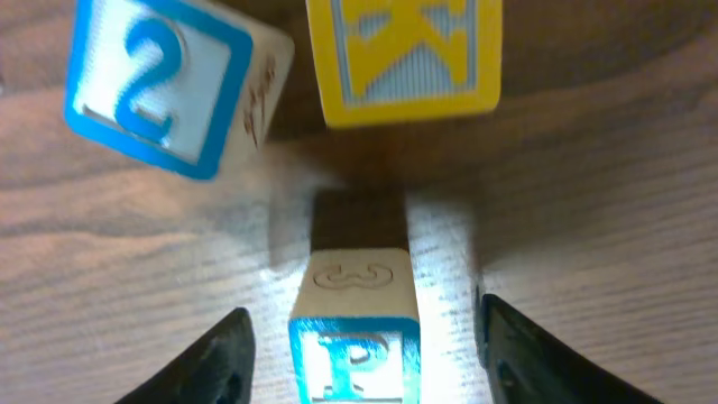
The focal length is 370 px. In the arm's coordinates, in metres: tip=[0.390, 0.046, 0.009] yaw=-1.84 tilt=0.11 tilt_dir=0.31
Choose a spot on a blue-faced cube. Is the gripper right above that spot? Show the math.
Blue-faced cube: at (355, 313)
Going straight down, the gripper lands at: (354, 334)
Gap right in the picture ~ 0.001 m
Gap up in the picture ~ 0.015 m
Picture right, in the arm's axes = (cos(yaw), sin(yaw)) = (cos(-1.84), sin(-1.84)) = (-0.266, -0.964)
Picture up, in the arm's axes = (-sin(yaw), cos(yaw)) = (0.964, -0.266)
Move = gap right * picture right + gap up * picture up = 0.001 * (-0.266, -0.964) + 0.015 * (0.964, -0.266) = (0.014, -0.005) m
Target = tip + move = (0.390, 0.046) + (0.014, -0.005) = (0.404, 0.041) m
Distance to move = sqrt(0.014**2 + (-0.005)**2) = 0.015 m
Lined up (within 0.02 m)? 0.015 < 0.02, so yes
